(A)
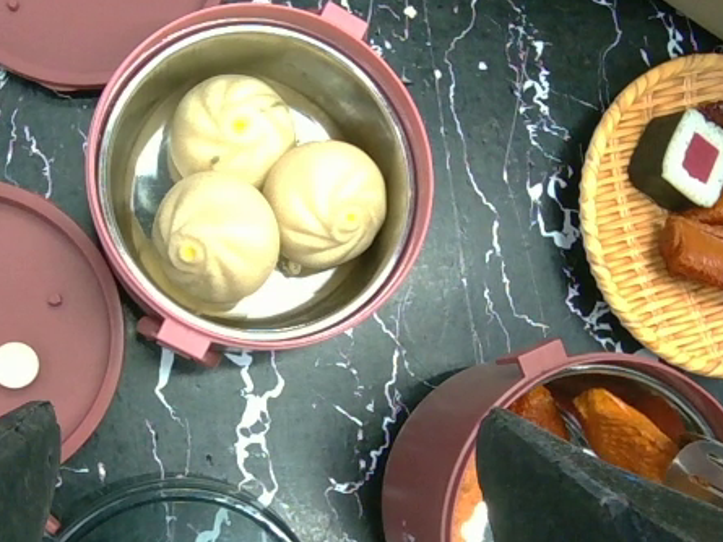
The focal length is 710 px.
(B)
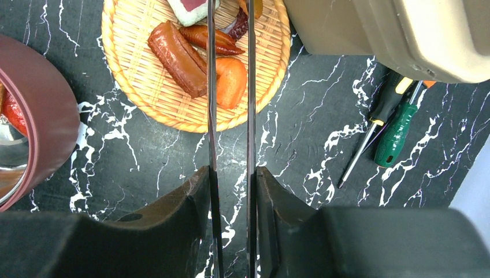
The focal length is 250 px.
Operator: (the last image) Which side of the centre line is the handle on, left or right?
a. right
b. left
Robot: a
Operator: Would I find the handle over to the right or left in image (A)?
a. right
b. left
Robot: b
